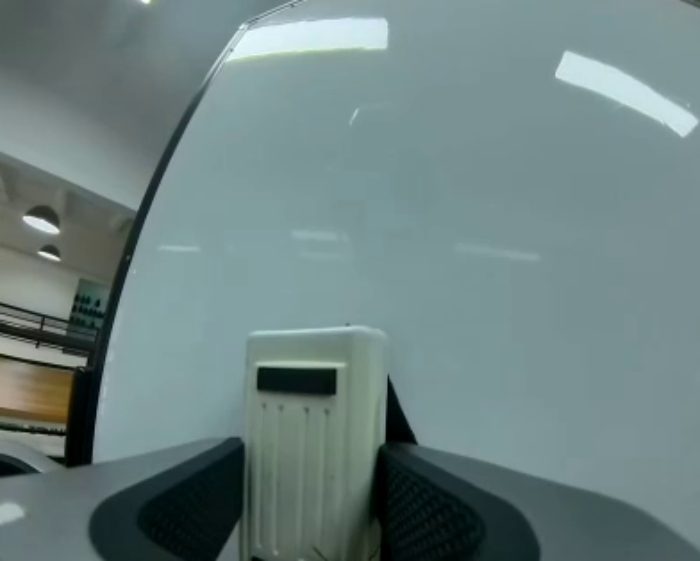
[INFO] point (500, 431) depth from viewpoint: 5 inches
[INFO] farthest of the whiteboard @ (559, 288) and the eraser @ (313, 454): the whiteboard
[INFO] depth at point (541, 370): 5 inches
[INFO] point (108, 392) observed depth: 8 inches
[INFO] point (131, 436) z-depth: 7 inches
